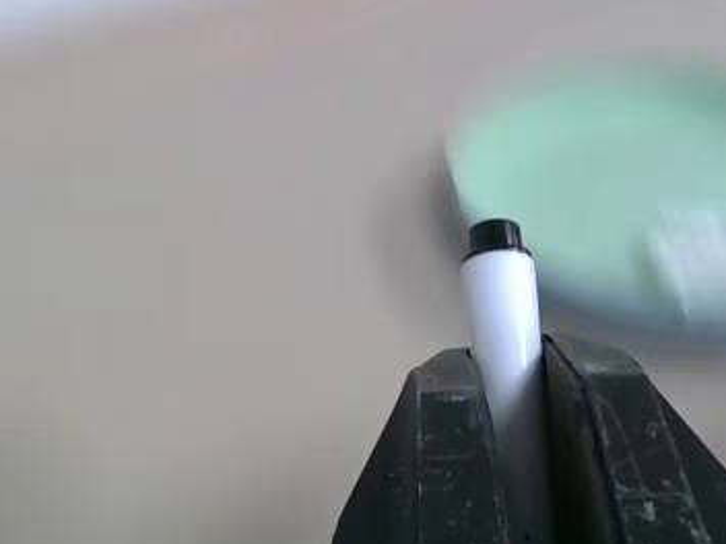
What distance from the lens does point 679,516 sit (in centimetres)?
6.3

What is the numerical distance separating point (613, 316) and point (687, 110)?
7.40 inches

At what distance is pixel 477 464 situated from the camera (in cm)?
6.9

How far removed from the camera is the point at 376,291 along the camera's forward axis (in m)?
0.320

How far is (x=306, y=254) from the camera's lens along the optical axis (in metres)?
0.344

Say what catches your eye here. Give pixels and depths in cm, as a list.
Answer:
- marker (502,322): 9.5 cm

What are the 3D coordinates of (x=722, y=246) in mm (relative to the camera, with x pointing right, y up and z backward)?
(144, 10, -316)

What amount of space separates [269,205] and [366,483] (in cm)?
31.3

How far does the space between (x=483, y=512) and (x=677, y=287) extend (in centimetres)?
26.0

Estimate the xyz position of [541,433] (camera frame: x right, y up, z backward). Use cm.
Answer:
(2.0, -1.8, -8.9)

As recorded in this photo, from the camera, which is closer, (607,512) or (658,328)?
(607,512)

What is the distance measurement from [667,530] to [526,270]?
4.2 centimetres

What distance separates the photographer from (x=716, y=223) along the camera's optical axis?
0.329 meters

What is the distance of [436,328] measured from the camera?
29.7 cm

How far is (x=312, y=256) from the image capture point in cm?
34.2

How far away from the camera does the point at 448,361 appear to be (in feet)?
0.299
